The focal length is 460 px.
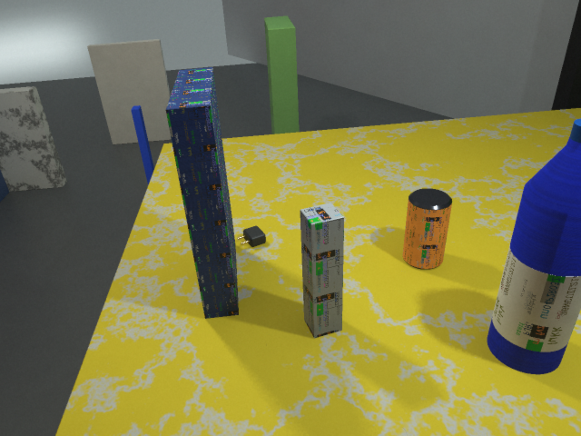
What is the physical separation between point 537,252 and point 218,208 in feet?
1.235

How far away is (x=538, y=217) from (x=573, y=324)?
0.516ft

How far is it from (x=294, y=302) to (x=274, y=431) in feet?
0.726

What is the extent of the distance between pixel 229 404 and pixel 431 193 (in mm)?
443

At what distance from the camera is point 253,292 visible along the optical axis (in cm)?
74.6

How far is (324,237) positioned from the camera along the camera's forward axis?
1.878 feet

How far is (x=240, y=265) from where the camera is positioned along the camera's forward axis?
31.83 inches

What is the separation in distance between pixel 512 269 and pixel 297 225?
1.437ft

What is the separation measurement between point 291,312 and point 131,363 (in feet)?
0.792

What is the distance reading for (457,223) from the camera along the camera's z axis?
89.4 centimetres

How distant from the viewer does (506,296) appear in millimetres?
574

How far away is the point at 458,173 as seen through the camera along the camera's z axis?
1.076 m

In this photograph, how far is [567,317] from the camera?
0.545 metres

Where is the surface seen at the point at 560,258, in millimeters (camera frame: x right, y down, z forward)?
(285, 43, 503)

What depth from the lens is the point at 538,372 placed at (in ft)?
1.939

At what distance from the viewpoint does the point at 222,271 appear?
0.655 m

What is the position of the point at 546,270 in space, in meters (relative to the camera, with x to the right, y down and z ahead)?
(0.278, 0.057, 0.516)

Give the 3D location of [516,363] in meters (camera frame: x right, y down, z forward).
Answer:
(0.282, 0.183, 0.594)
